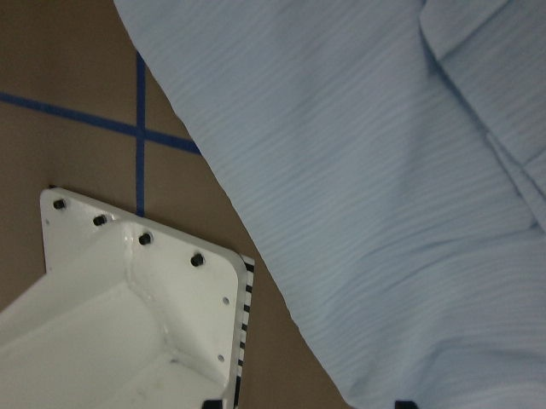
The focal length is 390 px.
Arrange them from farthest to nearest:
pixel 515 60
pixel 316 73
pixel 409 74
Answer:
pixel 316 73, pixel 409 74, pixel 515 60

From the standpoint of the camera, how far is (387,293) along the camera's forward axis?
27.4 centimetres

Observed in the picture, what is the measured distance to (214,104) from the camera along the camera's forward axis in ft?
0.979

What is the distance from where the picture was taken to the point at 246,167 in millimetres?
293

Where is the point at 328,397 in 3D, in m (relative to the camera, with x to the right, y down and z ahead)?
(0.044, 0.159, 0.323)

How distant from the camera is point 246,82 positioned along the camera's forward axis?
28.8cm

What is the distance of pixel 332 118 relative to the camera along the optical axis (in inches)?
10.45

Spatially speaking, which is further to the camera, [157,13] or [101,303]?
[101,303]

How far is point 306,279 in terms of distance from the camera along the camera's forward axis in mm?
290

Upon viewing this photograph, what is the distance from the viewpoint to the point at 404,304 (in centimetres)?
27.0

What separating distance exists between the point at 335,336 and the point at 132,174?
0.228 metres

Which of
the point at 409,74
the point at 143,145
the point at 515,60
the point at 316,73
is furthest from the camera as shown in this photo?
the point at 143,145

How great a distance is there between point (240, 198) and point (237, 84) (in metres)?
0.084

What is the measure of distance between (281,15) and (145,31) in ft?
0.371

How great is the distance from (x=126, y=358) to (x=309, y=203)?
0.221 meters

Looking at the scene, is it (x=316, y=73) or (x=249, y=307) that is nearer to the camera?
(x=316, y=73)

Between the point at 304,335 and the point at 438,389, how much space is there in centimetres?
9.7

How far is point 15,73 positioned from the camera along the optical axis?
404mm

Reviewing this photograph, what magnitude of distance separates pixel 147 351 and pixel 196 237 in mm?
123

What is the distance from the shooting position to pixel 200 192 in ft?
1.088

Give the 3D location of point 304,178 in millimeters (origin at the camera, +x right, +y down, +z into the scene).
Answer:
(22, -17, 277)

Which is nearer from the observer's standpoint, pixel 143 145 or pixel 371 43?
pixel 371 43

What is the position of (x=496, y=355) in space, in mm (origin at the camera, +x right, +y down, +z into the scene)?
(139, 96, 246)
